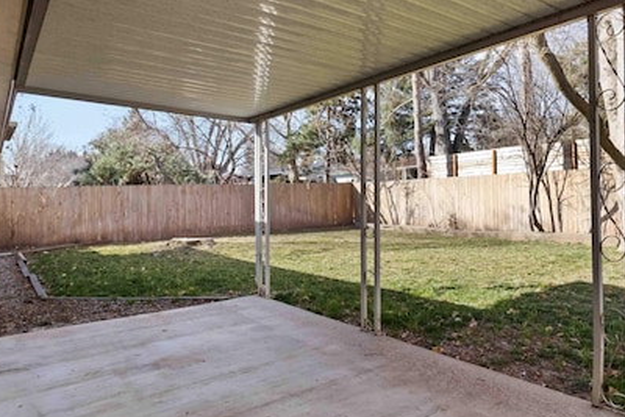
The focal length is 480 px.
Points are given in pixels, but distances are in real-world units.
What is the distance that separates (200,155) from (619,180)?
52.4 ft

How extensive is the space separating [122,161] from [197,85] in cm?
1601

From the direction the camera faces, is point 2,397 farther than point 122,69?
No

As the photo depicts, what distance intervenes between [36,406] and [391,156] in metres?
14.9

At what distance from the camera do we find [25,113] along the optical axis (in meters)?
21.3

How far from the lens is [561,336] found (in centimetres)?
398

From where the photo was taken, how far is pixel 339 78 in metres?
4.31

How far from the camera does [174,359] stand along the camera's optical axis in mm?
3617

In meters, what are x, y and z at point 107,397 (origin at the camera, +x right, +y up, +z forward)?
(-1.21, -1.13, 2.97)

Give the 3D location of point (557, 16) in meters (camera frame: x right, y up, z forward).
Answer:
(1.45, 1.14, 2.78)

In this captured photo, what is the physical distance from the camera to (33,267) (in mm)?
8610

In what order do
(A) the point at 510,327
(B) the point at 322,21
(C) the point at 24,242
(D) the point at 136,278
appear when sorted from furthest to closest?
(C) the point at 24,242 > (D) the point at 136,278 > (A) the point at 510,327 > (B) the point at 322,21

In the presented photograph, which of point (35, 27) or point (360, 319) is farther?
point (360, 319)

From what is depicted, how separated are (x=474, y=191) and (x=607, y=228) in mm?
3311

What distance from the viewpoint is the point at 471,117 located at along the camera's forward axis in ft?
61.8

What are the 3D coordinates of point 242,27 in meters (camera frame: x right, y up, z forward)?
(-0.43, 1.14, 3.14)

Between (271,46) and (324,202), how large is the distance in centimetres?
1265

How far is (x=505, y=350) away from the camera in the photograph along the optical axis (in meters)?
3.71

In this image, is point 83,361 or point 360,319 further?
point 360,319

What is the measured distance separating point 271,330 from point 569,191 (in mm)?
8725

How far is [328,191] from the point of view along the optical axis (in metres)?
16.2

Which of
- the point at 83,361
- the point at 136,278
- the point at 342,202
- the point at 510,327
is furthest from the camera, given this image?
the point at 342,202

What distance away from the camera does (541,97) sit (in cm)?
1147
